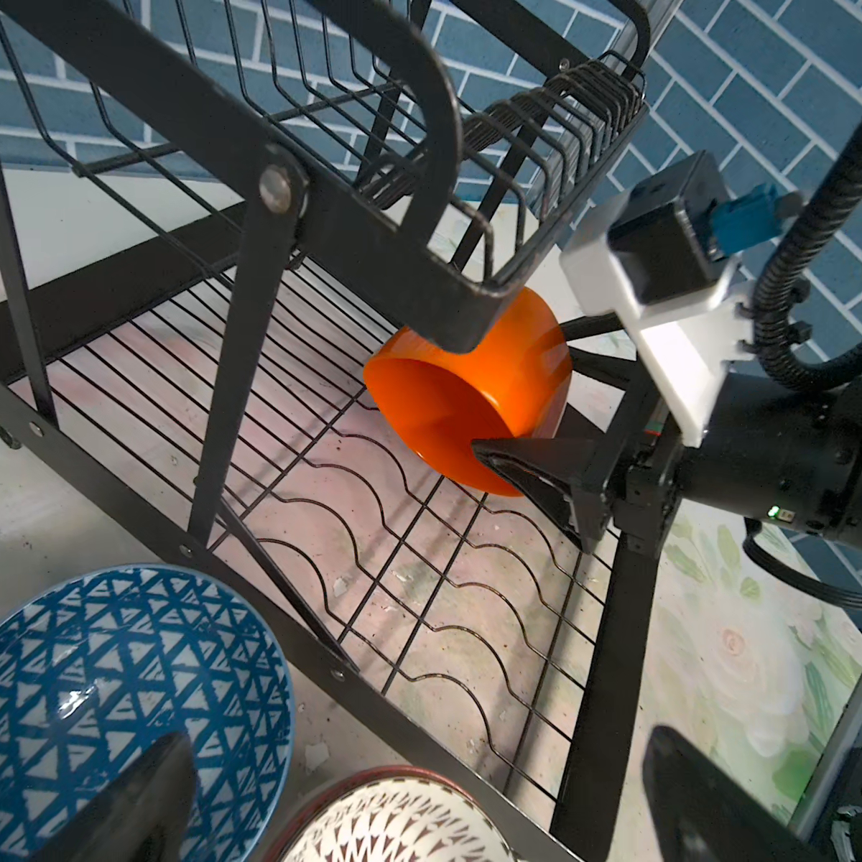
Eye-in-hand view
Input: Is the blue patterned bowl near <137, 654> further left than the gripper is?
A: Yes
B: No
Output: A
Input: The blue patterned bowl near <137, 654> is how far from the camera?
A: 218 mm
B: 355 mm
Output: A
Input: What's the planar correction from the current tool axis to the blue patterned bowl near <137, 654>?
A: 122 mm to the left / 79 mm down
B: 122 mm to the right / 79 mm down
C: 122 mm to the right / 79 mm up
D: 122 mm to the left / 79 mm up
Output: A
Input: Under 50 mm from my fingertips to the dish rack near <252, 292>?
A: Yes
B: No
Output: B
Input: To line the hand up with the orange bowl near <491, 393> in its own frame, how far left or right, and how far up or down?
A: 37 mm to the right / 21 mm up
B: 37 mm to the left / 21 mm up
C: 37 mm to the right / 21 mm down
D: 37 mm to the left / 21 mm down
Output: A
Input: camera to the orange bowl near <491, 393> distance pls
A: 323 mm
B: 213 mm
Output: B
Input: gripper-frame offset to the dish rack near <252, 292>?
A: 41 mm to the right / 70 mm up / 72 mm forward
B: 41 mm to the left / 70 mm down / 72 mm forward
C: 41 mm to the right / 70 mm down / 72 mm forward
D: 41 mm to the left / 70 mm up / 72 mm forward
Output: D
